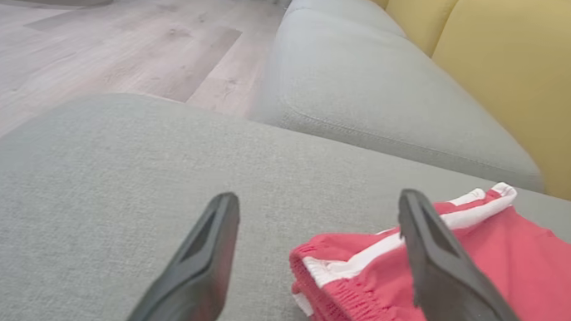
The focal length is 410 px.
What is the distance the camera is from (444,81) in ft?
3.447

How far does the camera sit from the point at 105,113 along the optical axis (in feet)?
1.517

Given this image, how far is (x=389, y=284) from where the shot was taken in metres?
0.226

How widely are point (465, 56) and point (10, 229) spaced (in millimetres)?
1398

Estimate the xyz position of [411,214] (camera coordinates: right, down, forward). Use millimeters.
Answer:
(29, 13, 93)

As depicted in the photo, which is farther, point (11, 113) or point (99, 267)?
point (11, 113)

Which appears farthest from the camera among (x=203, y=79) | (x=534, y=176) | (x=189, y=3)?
(x=189, y=3)

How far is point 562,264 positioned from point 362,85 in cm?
55.4

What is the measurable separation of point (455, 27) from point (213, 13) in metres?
1.706

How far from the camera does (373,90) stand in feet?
2.623

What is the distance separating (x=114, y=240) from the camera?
0.938 ft

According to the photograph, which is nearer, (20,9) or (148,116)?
(148,116)

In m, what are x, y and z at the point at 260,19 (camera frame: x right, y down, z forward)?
(-0.175, -1.009, 2.945)

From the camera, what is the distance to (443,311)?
0.246 feet

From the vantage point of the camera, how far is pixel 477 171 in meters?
0.712

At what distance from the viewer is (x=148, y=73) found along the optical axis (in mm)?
1537

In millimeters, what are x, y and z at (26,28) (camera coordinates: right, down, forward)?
(-995, -507, 1617)

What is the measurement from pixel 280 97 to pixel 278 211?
43.2 centimetres

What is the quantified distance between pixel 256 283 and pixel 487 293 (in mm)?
223

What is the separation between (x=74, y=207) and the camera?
30.9 centimetres

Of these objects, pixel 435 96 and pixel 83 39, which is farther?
pixel 83 39

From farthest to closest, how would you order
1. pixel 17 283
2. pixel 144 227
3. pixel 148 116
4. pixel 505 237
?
pixel 148 116 → pixel 505 237 → pixel 144 227 → pixel 17 283

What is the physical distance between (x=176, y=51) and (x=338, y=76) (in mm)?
1216
